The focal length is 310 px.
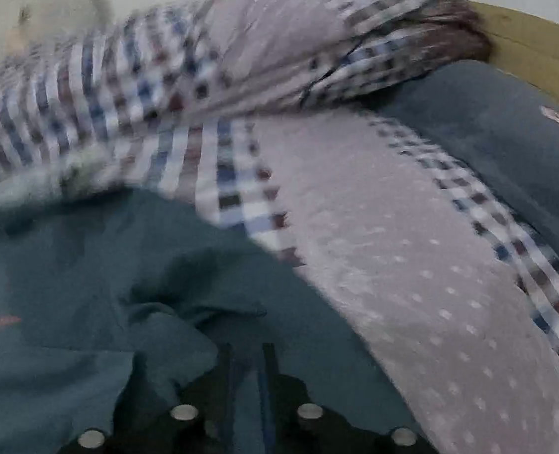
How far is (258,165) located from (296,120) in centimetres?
20.1

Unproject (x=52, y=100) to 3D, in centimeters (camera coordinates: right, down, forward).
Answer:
(-38.3, -24.5, 39.7)

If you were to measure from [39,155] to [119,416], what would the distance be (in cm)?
54.2

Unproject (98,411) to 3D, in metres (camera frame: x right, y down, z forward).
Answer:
(-0.099, 0.099, 0.123)

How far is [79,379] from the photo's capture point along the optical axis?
0.135m

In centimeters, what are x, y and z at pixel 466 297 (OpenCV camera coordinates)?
(18.1, 5.9, 24.9)

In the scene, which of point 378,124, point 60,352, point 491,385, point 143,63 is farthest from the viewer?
point 378,124

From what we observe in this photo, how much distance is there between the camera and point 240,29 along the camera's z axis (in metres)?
0.457

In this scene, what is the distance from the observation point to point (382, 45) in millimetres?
503

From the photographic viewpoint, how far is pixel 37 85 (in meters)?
0.388

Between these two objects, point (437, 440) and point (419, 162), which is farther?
point (419, 162)

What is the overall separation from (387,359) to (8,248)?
35.1 centimetres

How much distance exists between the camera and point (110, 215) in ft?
0.905

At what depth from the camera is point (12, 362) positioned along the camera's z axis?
12.1 centimetres

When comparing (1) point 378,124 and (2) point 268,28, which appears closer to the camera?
(2) point 268,28

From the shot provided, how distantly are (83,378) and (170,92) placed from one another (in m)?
0.463

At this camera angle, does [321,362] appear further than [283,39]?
No

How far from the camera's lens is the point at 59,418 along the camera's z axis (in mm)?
116

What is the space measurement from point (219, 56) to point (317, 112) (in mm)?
225

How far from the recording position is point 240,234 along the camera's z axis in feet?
0.950

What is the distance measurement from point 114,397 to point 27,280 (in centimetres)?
13.7

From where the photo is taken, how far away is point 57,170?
36.6cm

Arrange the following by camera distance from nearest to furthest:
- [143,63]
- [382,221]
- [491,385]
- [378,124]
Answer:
[491,385]
[382,221]
[143,63]
[378,124]
